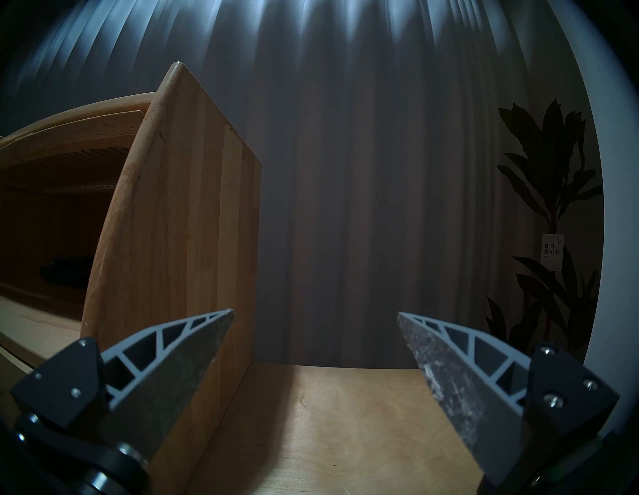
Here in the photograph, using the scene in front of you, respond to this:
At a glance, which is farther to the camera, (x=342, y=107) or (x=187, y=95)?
(x=342, y=107)

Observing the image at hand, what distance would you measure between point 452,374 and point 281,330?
980 mm

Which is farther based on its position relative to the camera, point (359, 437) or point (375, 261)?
point (375, 261)

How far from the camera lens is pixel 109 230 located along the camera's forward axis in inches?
5.02

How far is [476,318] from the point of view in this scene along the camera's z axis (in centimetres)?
98.3

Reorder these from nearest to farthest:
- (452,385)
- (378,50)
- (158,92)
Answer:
1. (452,385)
2. (158,92)
3. (378,50)

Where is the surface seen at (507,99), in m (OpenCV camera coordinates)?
(0.920, -0.697, 0.969)

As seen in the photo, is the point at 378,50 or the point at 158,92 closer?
the point at 158,92

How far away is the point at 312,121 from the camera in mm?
984

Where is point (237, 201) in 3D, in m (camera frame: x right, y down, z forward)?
(-0.103, -0.057, 0.317)

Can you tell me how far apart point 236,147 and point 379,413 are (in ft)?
1.373

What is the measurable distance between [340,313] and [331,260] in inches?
8.67

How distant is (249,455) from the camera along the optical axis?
245mm

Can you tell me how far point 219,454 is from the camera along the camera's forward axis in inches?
9.44

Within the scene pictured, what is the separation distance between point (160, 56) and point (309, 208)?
3.469 ft

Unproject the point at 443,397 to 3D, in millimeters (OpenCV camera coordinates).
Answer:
(42, 50, 73)

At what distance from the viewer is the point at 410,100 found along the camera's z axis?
0.964 metres

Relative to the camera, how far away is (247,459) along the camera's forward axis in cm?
23.8

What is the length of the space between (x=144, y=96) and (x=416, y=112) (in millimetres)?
1063

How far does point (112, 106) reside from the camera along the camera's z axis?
0.592 feet

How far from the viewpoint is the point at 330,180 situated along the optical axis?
0.979 meters

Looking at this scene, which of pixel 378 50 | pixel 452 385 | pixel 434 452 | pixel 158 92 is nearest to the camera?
pixel 452 385

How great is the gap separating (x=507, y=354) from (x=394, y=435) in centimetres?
31.5
